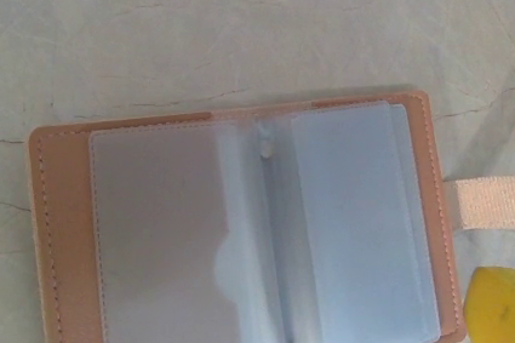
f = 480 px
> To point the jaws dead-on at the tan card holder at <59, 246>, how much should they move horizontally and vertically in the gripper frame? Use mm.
Left: 50 millimeters, down: 27 millimeters.
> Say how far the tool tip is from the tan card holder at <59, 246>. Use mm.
~72 millimeters.
